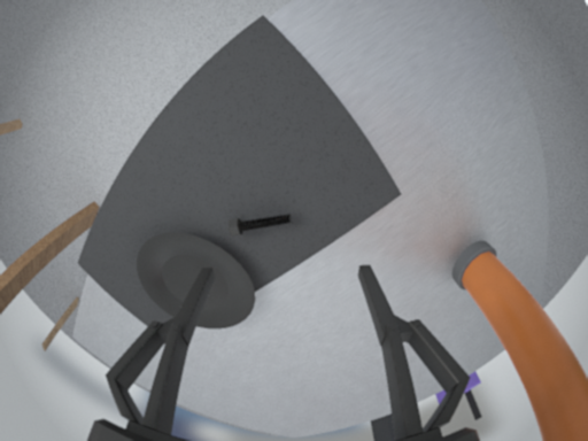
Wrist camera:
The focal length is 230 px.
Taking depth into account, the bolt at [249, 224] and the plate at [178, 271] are 14 centimeters apart.
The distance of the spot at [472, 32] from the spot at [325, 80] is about 22 centimeters.
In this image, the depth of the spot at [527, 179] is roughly 24 centimeters.
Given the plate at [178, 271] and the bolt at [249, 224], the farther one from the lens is the plate.
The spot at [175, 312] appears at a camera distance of 33 centimeters.
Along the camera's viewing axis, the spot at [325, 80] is 20 centimeters out.
